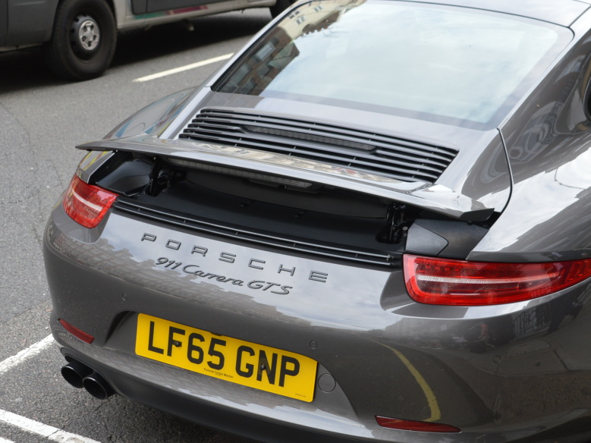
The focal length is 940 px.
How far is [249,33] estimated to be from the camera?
1138cm

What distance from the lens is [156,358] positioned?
2.70 metres

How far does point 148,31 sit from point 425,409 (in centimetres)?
977

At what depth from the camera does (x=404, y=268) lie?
2.40 metres

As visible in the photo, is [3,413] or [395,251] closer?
[395,251]

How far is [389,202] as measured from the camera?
246 cm

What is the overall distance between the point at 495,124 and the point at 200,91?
3.52 ft

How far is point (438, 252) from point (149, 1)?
24.4 feet

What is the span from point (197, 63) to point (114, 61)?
2.88 feet

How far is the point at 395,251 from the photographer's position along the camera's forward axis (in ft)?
7.98

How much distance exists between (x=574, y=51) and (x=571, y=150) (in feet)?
1.49

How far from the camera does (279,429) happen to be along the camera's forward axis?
254 centimetres

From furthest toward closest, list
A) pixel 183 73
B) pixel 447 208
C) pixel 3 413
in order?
1. pixel 183 73
2. pixel 3 413
3. pixel 447 208

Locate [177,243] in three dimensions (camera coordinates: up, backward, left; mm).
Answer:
(-62, -2648, 328)

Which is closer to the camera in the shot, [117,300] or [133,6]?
[117,300]

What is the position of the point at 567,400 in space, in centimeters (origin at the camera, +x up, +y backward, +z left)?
(-50, -259, -76)

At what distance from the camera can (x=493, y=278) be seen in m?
2.38

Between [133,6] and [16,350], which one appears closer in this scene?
[16,350]

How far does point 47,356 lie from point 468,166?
77.5 inches

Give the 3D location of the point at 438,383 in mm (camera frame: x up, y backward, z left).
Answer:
(-412, -2373, -362)

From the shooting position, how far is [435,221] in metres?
2.46

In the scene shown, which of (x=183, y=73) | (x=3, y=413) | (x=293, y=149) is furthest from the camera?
(x=183, y=73)

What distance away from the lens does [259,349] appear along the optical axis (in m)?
2.52
